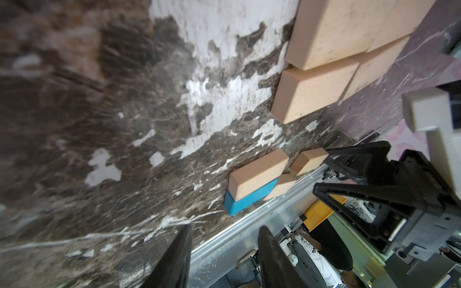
How far do the fingertips need to slide left or right to match up with the teal block? (Unit: mm)
8 millimeters right.
Give the horizontal offset in the image from the fingertips to the tan rectangle near (252, 176). (Unit: mm)
Best guess: 23 millimeters right.
How far should the end effector advance along its axis to be level with the tan rectangle near (252, 176)? (Unit: mm)
50 millimeters in the pointing direction.
In the direction the gripper is pointing, how far off is the teal block? (Unit: mm)
About 53 millimeters, forward only.
